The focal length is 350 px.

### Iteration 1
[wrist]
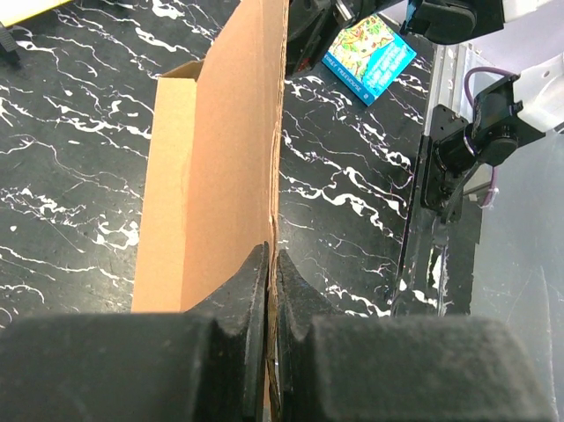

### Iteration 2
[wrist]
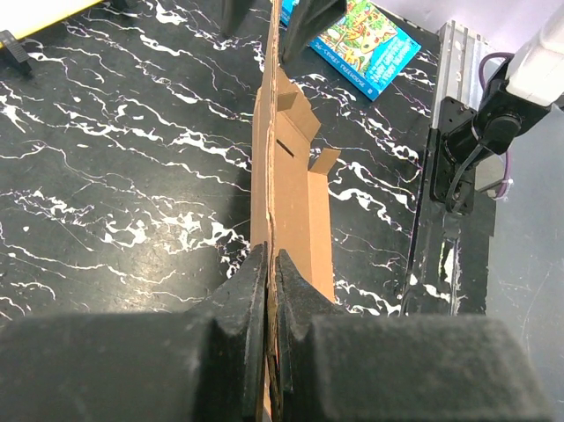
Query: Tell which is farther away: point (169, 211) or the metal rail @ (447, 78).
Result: The metal rail @ (447, 78)
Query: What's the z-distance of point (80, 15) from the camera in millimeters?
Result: Approx. 421 mm
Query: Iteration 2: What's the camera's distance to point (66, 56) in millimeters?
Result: Approx. 399 mm
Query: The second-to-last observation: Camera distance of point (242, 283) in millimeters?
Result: Approx. 101 mm
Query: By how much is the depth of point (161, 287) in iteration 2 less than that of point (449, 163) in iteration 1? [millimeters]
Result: 170 mm
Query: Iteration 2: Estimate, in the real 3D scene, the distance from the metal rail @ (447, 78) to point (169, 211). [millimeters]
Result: Approx. 523 mm
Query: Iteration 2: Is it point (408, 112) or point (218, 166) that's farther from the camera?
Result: Point (408, 112)
